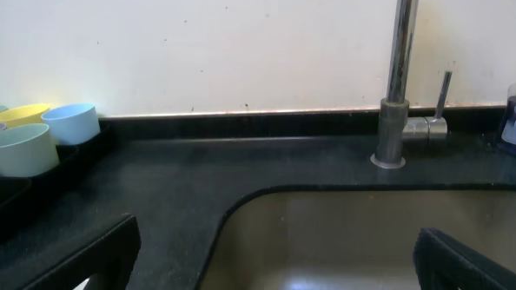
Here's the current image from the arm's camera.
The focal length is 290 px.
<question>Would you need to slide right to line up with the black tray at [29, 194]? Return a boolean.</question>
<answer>false</answer>
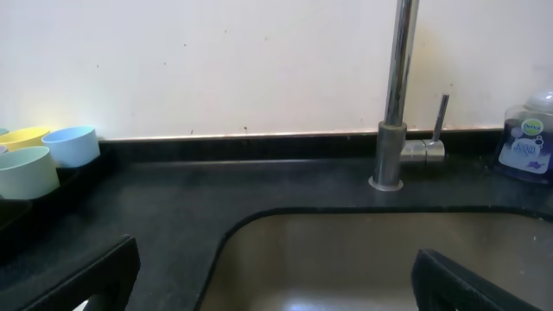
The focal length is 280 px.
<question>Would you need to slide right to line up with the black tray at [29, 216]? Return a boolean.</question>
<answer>false</answer>
